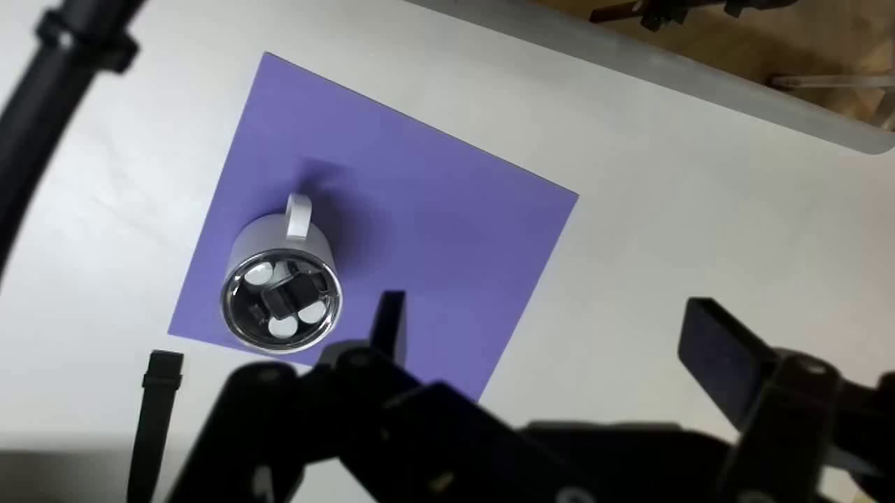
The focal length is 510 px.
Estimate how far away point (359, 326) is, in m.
0.51
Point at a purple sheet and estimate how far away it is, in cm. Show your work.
Location: (439, 221)
Edge pixels: (215, 192), (526, 303)
Size in the image = sqrt((526 - 215)^2 + (303 - 192)^2) = 330 px
True size: about 32.6 cm
Distance = focal length * true size / size in the image = 510 * 32.6 / 330 = 50.4 cm
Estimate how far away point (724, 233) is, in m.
0.61
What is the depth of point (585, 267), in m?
0.57
